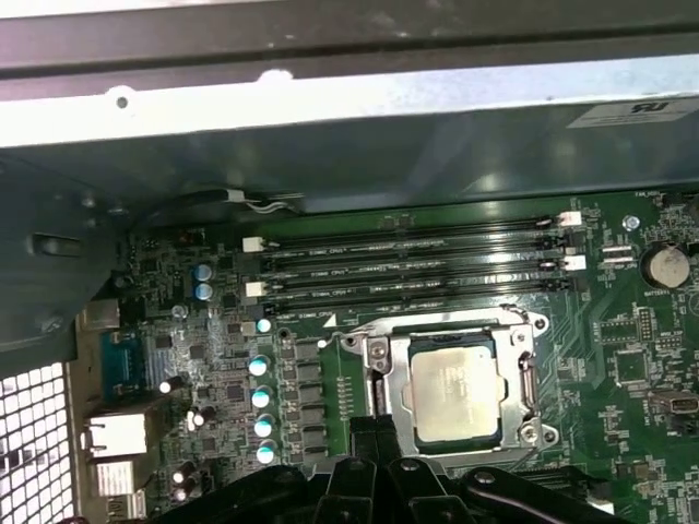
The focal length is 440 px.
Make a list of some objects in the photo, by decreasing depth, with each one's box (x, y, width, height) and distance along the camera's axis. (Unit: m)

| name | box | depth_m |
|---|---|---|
| green computer motherboard | [120, 191, 579, 332] | 0.208 |
| silver CPU processor | [341, 306, 218, 161] | 0.205 |
| black cable | [130, 189, 98, 41] | 0.159 |

